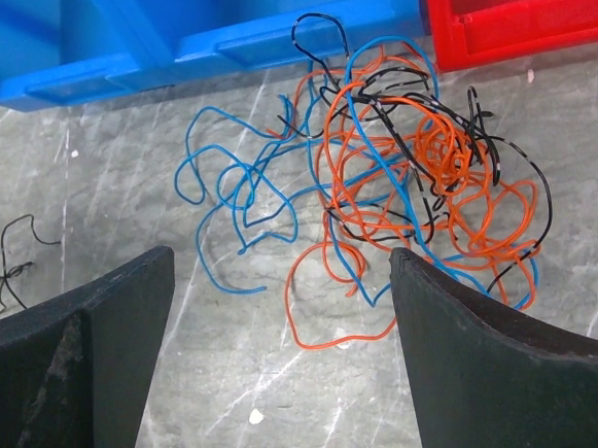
Q: Does reaching the blue bin at 77,28 mean moving the hand left or right? Answer in a sentence.
A: It's left for the blue bin at 77,28.
Q: Tool tip moves 20 inches along its heading. Still short of the blue bin at 77,28 afterwards?
A: no
